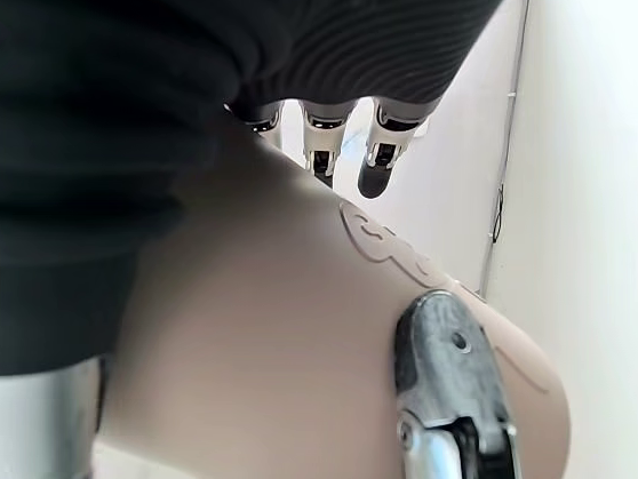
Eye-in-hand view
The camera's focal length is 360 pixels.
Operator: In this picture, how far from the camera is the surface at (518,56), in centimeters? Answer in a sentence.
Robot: Relative to the camera, the surface at (518,56) sits at a depth of 67.0 cm.
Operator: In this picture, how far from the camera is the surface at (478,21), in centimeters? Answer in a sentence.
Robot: Relative to the camera, the surface at (478,21) sits at a depth of 7.5 cm.
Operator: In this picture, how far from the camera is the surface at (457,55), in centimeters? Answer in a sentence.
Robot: Relative to the camera, the surface at (457,55) sits at a depth of 8.6 cm.
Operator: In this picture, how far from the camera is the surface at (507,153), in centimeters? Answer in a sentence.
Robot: Relative to the camera, the surface at (507,153) sits at a depth of 65.2 cm.
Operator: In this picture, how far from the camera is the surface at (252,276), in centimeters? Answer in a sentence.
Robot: Relative to the camera, the surface at (252,276) sits at a depth of 8.1 cm.
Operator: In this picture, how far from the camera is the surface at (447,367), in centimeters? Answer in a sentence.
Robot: Relative to the camera, the surface at (447,367) sits at a depth of 8.0 cm.
